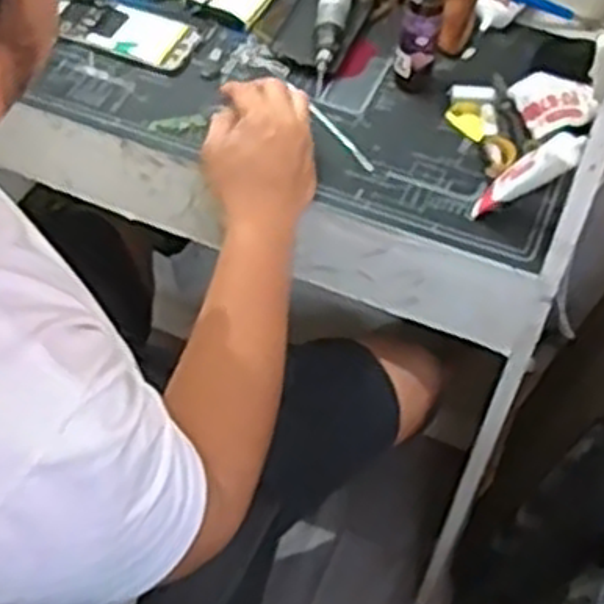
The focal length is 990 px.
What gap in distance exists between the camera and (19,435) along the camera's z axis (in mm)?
544

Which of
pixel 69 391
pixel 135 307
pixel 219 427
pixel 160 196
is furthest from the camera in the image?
pixel 135 307

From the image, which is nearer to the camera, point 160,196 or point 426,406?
point 160,196

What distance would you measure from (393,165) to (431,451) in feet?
2.177

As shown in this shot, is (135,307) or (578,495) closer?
(578,495)

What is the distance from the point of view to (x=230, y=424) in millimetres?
781

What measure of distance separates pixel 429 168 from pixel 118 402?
17.33 inches

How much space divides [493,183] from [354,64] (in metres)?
0.213

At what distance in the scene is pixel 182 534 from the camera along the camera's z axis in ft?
2.280

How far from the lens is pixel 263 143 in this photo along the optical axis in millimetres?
839

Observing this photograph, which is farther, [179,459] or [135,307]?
[135,307]

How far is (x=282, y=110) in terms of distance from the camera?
868 millimetres

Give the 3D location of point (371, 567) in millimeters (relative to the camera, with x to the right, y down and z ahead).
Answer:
(102, 389, 1477)

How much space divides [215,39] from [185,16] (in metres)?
0.047

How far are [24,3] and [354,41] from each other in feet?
1.838

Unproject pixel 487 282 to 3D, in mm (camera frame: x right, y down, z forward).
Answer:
(165, -18, 886)

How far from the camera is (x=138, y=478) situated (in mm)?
625

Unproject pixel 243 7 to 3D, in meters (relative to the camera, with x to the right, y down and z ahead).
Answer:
(-0.063, -0.315, 1.041)

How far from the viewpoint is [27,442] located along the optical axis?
0.547 m

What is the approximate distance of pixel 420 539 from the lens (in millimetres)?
1475

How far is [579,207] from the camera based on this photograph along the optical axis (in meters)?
0.798

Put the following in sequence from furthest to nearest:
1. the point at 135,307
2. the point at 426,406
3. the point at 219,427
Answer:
the point at 135,307, the point at 426,406, the point at 219,427

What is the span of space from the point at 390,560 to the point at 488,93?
780 millimetres
